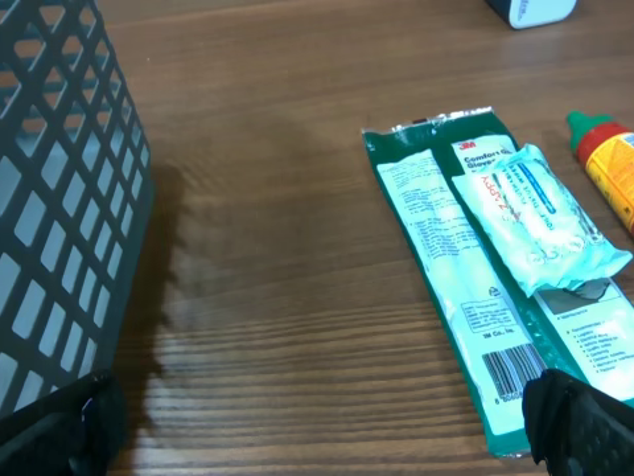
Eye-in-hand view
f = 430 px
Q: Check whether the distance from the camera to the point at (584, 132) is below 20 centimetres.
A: No.
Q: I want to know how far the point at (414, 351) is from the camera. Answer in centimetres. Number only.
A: 29.6
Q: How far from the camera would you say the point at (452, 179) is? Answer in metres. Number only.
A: 0.368
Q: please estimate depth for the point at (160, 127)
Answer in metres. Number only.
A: 0.474
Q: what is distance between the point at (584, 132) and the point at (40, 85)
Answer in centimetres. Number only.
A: 40.4
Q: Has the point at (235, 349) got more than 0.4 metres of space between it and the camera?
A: No.
